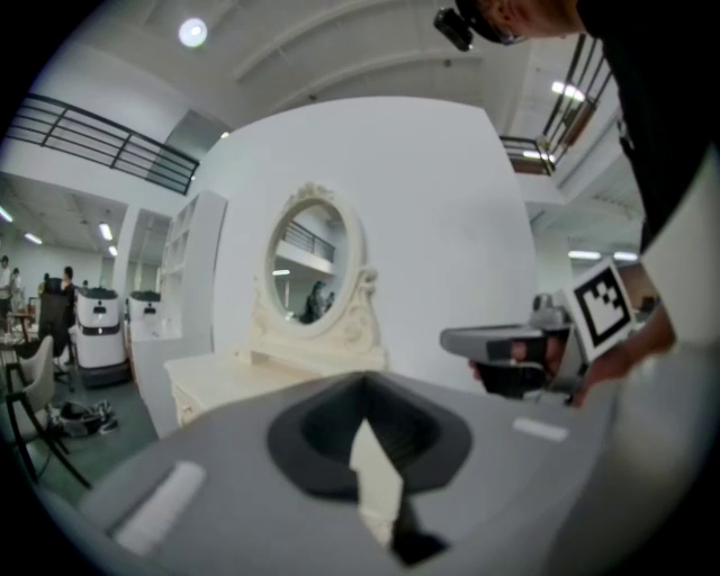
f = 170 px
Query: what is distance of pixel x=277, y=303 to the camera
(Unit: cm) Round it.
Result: It's 75 centimeters away.
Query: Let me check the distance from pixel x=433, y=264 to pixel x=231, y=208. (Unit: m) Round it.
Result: Around 1.49 meters, point to point.
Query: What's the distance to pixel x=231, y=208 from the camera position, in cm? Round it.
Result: Looks like 108 centimeters.
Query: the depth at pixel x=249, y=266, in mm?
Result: Somewhere near 894 millimeters.
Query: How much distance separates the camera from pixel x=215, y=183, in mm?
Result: Looks like 1337 millimeters.
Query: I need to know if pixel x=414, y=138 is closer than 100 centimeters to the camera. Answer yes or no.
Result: yes
